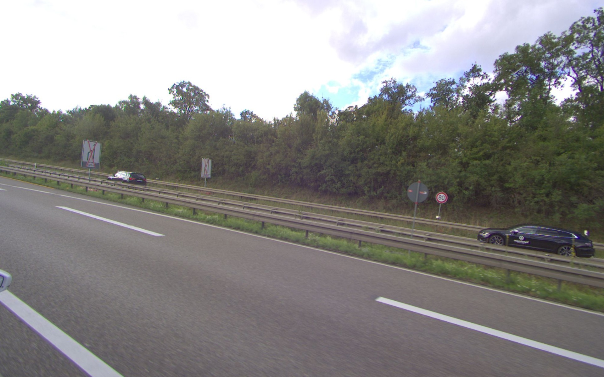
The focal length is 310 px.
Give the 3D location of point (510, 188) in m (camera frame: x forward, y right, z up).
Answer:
(23.07, 15.37, 0.56)

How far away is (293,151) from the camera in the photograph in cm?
3410

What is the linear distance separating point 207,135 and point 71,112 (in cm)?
4682

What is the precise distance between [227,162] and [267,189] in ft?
23.7

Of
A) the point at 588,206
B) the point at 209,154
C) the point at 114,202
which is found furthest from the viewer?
the point at 209,154

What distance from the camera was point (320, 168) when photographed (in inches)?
1171

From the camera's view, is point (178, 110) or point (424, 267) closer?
point (424, 267)

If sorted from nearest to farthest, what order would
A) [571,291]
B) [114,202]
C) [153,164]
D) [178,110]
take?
[571,291], [114,202], [153,164], [178,110]

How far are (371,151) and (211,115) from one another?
2376cm

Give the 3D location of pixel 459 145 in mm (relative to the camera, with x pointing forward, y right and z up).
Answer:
(27716, 13954, 4427)

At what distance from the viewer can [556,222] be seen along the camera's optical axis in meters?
20.7

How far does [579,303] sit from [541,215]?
18.1 meters

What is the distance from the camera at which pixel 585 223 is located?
19.7 metres

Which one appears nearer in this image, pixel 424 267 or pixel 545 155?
pixel 424 267

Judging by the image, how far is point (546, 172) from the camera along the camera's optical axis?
21384 millimetres

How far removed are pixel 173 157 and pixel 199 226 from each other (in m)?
33.9

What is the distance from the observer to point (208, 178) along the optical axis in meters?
36.8

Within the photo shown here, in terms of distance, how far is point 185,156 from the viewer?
127 ft

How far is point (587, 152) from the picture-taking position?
2125 centimetres

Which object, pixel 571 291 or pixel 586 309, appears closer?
pixel 586 309

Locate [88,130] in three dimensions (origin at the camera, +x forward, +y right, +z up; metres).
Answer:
(54.14, -37.55, 11.14)

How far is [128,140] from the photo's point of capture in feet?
164

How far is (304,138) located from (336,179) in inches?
306
